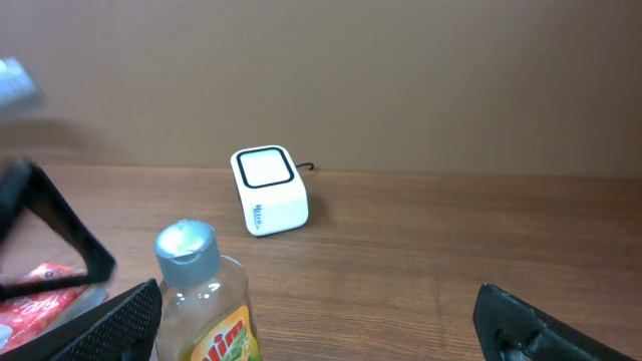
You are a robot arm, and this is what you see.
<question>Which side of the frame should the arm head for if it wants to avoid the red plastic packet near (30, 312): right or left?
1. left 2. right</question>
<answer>2</answer>
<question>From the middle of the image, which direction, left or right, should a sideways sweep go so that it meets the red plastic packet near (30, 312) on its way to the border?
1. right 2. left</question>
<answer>2</answer>
